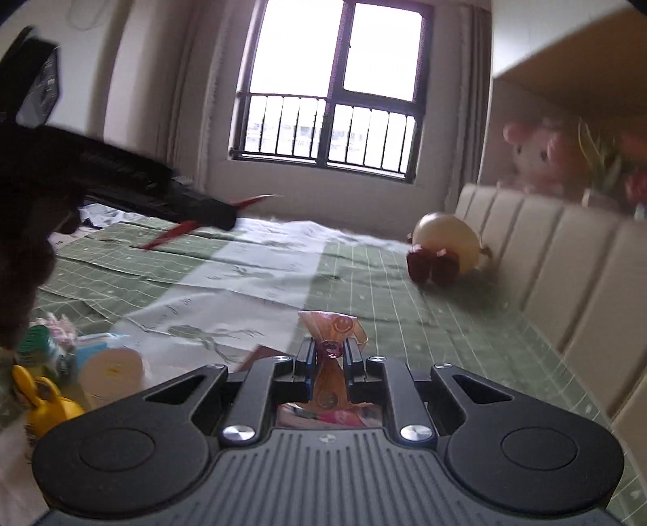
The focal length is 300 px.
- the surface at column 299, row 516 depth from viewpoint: 0.035 m
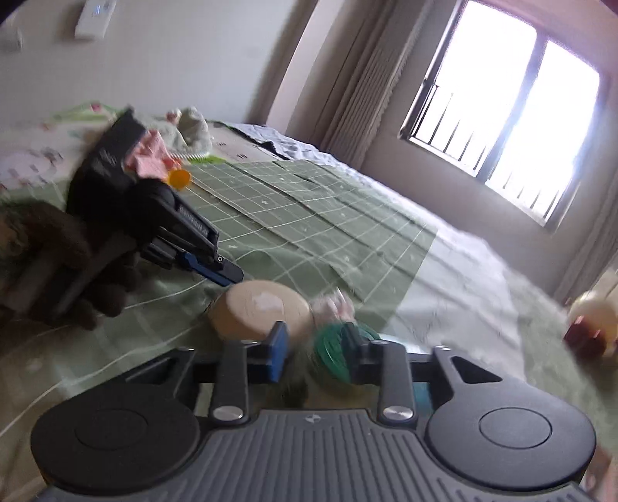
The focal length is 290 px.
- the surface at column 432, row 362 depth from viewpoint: 0.084 m
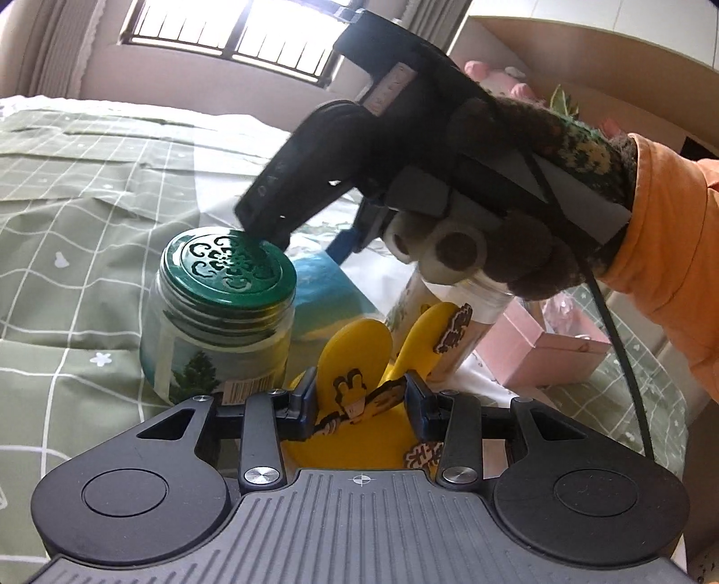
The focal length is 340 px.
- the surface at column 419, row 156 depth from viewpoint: 0.149 m
